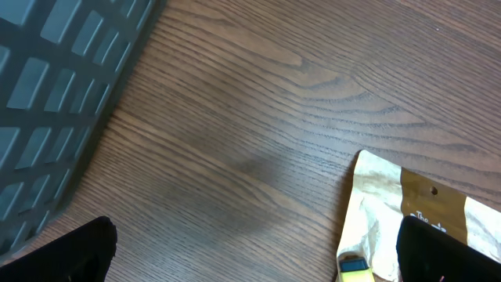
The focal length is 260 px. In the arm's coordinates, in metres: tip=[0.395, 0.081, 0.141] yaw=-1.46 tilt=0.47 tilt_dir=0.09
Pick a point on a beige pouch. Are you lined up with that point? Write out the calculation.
Beige pouch: at (394, 194)
Going straight down, the gripper lands at: (249, 179)
Gap right in the image ≈ 0.130 m
Gap up in the image ≈ -0.010 m
Image right, in the arm's axes = (cos(yaw), sin(yaw)) = (cos(-1.46), sin(-1.46)) = (0.111, -0.994)
Image up, in the arm's axes = (-sin(yaw), cos(yaw)) = (0.994, 0.111)
Move = gap right × image right + gap up × image up = 0.130 × (0.111, -0.994) + (-0.010) × (0.994, 0.111) = (0.004, -0.130) m
New position = tip + move = (0.395, 0.081) + (0.004, -0.130) = (0.399, -0.049) m
Length of the move = √(0.004² + (-0.130)²) = 0.130 m
Lined up (within 0.02 m)? 0.130 ≥ 0.02, so no
